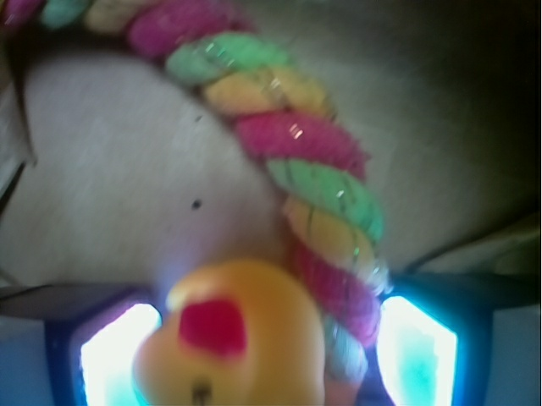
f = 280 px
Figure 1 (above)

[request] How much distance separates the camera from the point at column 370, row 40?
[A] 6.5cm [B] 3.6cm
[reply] A
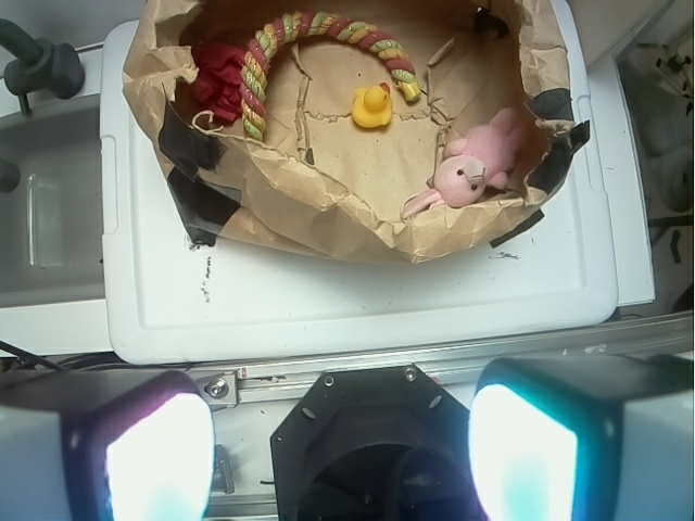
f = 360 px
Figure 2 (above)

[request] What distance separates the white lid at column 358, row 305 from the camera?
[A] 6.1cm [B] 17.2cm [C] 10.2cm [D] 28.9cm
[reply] D
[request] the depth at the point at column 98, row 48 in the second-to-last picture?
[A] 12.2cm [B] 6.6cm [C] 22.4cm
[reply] B
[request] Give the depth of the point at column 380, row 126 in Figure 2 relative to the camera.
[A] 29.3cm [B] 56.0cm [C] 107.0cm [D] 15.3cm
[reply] A
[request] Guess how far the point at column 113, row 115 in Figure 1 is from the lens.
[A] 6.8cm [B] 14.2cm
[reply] A
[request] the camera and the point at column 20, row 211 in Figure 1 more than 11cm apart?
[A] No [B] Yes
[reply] A
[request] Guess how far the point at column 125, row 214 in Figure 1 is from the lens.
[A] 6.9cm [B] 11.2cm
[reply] A
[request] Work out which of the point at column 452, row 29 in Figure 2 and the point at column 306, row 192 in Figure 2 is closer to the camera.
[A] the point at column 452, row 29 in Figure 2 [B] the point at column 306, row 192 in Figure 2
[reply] B
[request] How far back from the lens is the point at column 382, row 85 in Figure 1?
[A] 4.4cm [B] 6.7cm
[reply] B
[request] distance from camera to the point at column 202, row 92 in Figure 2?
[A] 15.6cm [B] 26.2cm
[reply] B
